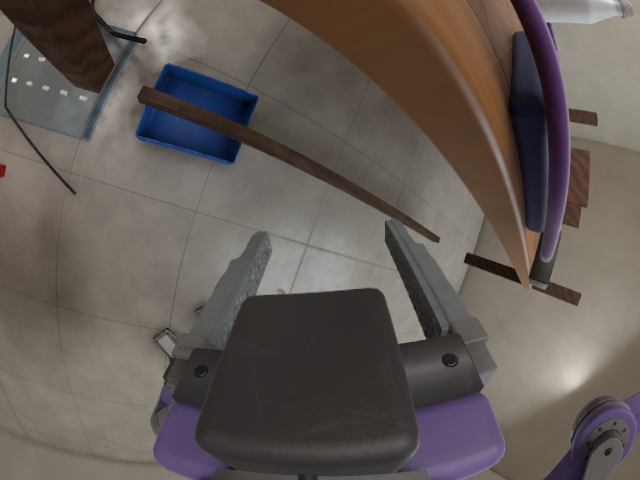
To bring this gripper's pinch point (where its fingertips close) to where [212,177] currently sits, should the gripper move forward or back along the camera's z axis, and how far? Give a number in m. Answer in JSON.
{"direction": "forward", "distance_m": 0.528}

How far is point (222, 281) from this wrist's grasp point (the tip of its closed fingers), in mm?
80

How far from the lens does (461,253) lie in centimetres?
193.1

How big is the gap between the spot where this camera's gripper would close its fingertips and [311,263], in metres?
0.84

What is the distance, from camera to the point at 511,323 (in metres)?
1.64

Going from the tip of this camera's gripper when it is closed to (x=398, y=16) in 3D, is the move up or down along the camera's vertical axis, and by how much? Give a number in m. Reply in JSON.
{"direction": "up", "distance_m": 0.071}

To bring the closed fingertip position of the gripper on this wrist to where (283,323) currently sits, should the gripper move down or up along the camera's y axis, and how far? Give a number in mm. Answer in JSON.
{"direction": "down", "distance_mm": 18}

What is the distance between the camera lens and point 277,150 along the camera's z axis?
24.51 inches

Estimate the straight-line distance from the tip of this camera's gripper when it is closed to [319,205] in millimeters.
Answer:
795

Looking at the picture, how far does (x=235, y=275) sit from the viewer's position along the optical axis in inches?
4.62

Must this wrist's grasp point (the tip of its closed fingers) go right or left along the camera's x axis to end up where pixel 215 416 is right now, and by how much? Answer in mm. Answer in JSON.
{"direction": "left", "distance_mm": 20}

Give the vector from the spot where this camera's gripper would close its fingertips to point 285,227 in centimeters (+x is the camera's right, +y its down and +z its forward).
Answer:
(-13.3, -4.4, 72.4)

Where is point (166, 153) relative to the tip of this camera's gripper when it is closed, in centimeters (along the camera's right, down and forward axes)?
(-46.3, -25.5, 42.4)

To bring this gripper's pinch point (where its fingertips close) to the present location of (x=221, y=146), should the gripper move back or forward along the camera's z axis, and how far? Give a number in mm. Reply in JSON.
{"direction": "forward", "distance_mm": 510}

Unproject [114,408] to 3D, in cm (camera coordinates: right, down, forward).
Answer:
(-90.4, 74.1, 60.4)

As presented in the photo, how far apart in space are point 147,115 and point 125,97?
118 mm

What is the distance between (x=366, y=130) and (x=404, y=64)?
3.313ft

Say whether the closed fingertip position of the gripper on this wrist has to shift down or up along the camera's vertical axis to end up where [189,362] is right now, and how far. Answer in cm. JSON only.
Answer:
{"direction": "down", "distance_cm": 3.9}

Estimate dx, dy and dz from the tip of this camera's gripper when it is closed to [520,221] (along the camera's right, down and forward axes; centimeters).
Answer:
(20.2, -1.7, 2.2)

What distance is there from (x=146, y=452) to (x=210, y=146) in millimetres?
1575
